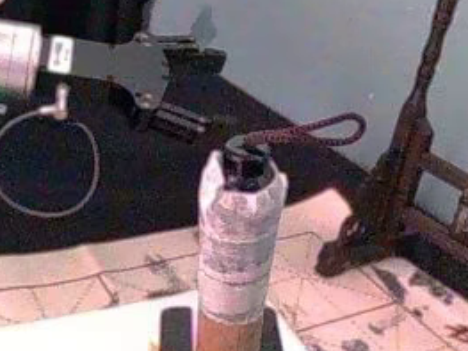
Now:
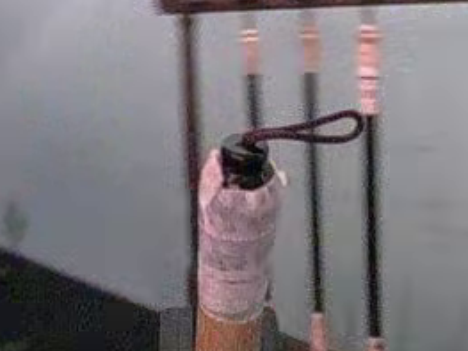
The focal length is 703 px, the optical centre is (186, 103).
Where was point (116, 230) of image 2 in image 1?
[310, 58]
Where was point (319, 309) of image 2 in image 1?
out of view
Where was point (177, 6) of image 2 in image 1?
out of view
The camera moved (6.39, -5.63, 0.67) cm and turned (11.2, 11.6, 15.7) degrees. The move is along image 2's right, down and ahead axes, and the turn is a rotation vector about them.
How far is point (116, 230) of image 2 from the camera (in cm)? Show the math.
Match in image 1: (310, 58)
Lens distortion: small
Corrected for the turn = (310, 58) rotated by (-11.2, -11.6, -15.7) degrees = (170, 182)
Shift in x = 170 - 116 = 54 px
Pixels from centre = 170 - 186 = -16 px
Depth = (focal length × move right - pixels from centre × move ahead) / shift = (703 × 6.39 - (-16) × 0.67) / 54 = (4492.17 - (-10.72)) / 54 = 4502.89 / 54 = 83.4 cm
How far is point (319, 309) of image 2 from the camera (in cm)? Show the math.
Match in image 1: out of view, so can't triangulate
Estimated depth ≈ 44.6 cm
